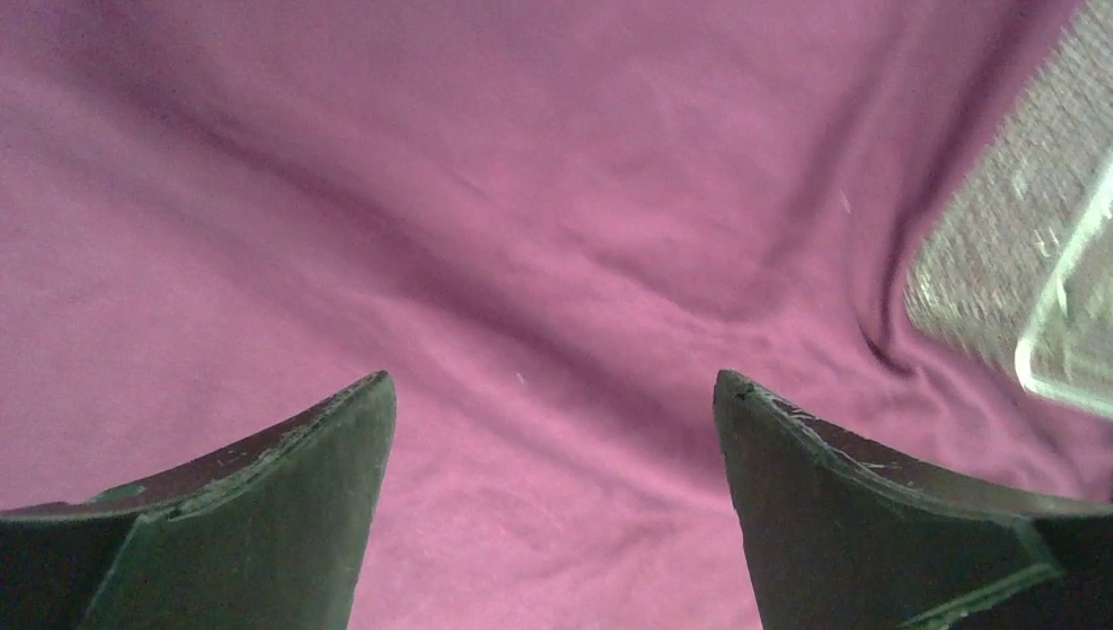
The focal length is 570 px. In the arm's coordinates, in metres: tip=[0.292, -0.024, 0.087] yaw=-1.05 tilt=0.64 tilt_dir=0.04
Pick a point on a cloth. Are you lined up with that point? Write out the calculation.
Cloth: pixel (550, 206)
Going straight down, the gripper lands at: (490, 303)
Gap right in the picture ≈ 0.025 m
Gap up in the picture ≈ 0.035 m
Picture right, in the arm's axes = (cos(yaw), sin(yaw)) = (cos(-1.05), sin(-1.05)) = (0.498, -0.867)
Picture up, in the arm's axes = (-sin(yaw), cos(yaw)) = (0.867, 0.498)
Move = gap right · picture right + gap up · picture up = 0.025 · (0.498, -0.867) + 0.035 · (0.867, 0.498) = (0.043, -0.004) m
Goal = tip + move = (0.292, -0.024) + (0.043, -0.004) = (0.335, -0.028) m
Distance to move = √(0.043² + (-0.004)²) = 0.043 m
Lined up (within 0.02 m)? 0.043 ≥ 0.02, so no
